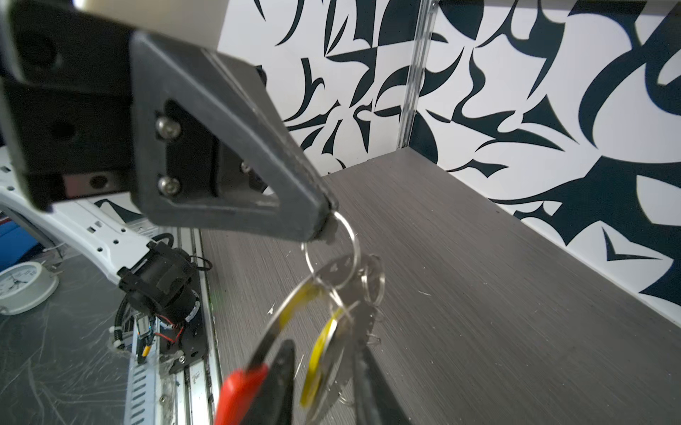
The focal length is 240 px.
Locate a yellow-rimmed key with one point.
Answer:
[320,360]

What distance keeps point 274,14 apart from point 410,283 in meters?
0.605

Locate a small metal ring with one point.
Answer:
(332, 236)

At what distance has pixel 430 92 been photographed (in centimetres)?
74.1

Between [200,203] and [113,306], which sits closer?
[200,203]

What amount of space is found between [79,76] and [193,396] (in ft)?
1.390

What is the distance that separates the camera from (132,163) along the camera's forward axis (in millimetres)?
99

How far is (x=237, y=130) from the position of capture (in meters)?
0.074

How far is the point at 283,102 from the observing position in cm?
63.0

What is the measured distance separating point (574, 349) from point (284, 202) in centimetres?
55.3

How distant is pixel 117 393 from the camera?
0.357 m

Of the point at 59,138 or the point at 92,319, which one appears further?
the point at 92,319

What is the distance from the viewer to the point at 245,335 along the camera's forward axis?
41.3 centimetres

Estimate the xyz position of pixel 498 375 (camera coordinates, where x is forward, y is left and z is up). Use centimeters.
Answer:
(35.9, -26.4, -22.7)

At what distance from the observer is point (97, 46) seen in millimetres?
71

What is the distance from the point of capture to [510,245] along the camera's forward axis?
52.8 centimetres

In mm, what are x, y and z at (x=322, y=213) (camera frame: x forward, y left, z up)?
(72, 1, 0)

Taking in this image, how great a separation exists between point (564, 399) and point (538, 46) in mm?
592

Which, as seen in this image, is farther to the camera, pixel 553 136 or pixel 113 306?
pixel 553 136
